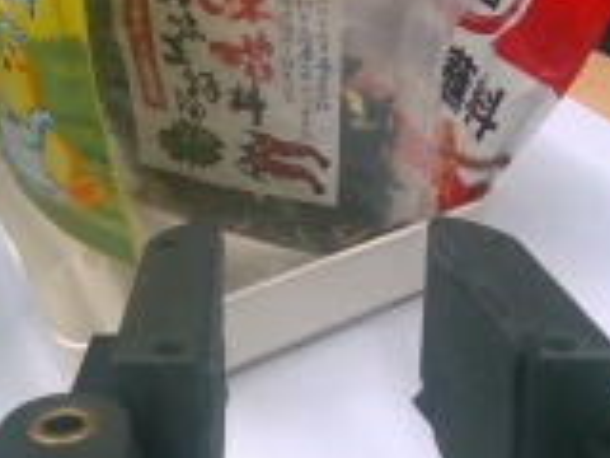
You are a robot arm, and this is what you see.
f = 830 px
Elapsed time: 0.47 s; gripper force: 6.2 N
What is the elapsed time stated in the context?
0.47 s
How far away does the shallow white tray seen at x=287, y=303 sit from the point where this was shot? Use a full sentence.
The shallow white tray seen at x=287, y=303 lies at roughly 37.1 cm from the camera.
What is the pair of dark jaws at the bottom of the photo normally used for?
They are normally used for gripping and holding objects.
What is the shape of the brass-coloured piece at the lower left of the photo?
A round ring
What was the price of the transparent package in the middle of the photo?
The price of the package cannot be determined from the photo.
